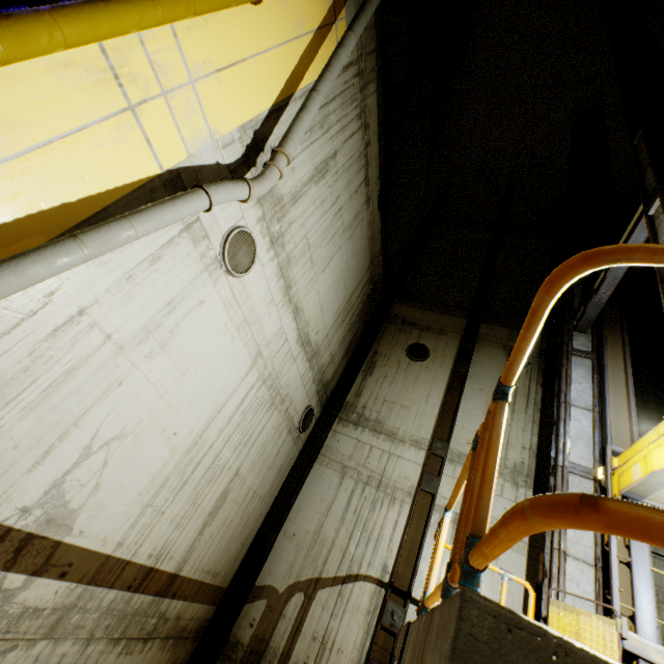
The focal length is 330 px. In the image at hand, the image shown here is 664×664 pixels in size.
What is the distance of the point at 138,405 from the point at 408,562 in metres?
7.10

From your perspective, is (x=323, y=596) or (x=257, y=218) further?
(x=323, y=596)

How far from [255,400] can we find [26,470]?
388 cm

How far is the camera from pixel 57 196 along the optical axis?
3055 millimetres

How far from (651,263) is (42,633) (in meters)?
6.59

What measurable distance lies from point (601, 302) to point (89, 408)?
32.4 feet

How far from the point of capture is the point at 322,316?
351 inches

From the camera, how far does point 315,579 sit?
25.8 feet

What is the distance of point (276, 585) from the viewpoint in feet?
25.8

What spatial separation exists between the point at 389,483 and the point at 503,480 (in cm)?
298

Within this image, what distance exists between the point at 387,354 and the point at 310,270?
546 centimetres

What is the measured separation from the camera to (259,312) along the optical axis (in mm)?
6324

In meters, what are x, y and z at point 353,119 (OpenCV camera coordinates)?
(0.50, -4.99, 7.80)

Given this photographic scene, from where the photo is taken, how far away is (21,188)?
2.82 m

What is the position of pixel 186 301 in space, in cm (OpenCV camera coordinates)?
(-205, -43, 468)

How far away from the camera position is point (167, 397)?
4.80 metres

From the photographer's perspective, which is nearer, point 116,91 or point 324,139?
point 116,91

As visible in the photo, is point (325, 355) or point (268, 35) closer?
point (268, 35)

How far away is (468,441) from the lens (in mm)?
9555

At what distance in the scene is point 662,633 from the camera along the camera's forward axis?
6.55m

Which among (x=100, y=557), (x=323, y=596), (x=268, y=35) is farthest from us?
(x=323, y=596)

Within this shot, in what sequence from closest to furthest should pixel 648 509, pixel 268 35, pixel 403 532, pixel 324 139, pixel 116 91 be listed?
pixel 648 509 < pixel 116 91 < pixel 268 35 < pixel 324 139 < pixel 403 532

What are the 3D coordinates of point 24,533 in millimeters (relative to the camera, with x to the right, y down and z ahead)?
(-3245, 2129, 3502)
